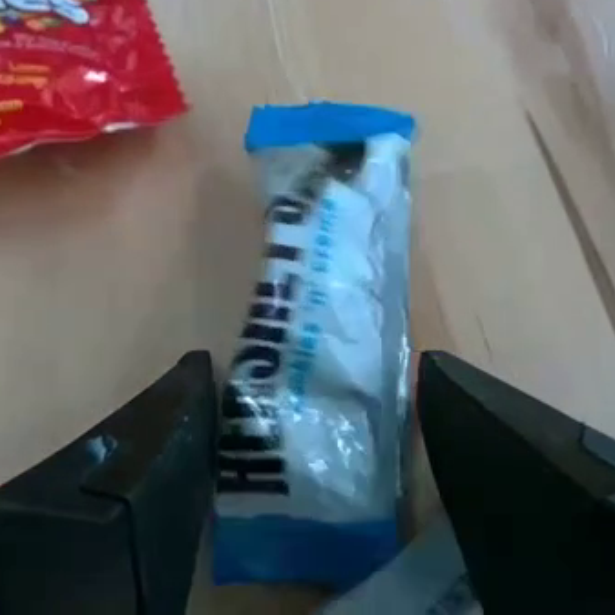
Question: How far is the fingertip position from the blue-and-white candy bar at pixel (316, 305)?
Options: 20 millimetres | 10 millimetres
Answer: 20 millimetres

